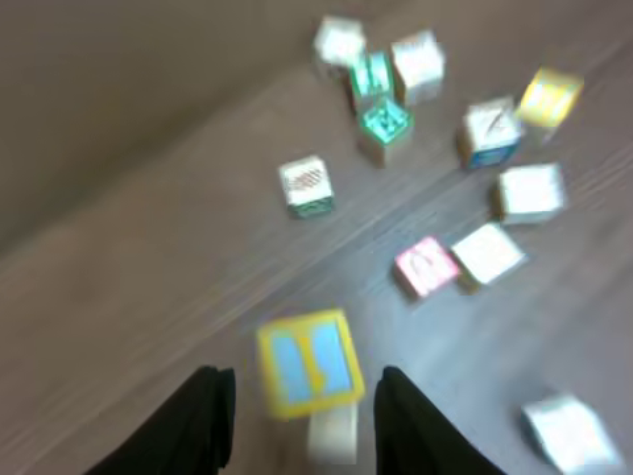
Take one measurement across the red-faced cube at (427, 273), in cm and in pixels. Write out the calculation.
Physical span ≈ 3.4 cm
Edges: (411, 247), (437, 288)
Span in the image = sqrt((437 - 411)^2 + (288 - 247)^2) = 49 px
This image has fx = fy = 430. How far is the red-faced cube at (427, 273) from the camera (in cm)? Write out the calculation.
Depth = focal length * physical span / span in the image = 430 * 3.4 / 49 = 29.8 cm
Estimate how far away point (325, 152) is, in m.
0.362
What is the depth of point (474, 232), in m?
0.292
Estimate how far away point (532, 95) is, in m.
0.311
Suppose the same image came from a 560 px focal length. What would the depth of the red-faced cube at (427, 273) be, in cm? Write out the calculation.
Depth = focal length * physical span / span in the image = 560 * 3.4 / 49 = 38.9 cm
